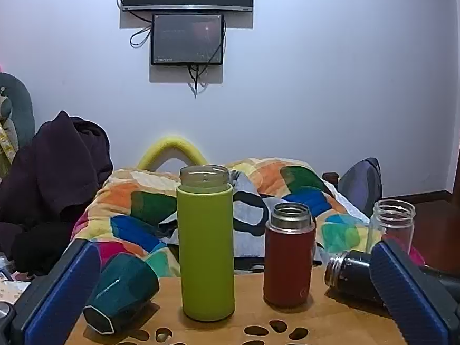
- the tall green bottle at pixel (x=204, y=192) span across: 5.8 cm
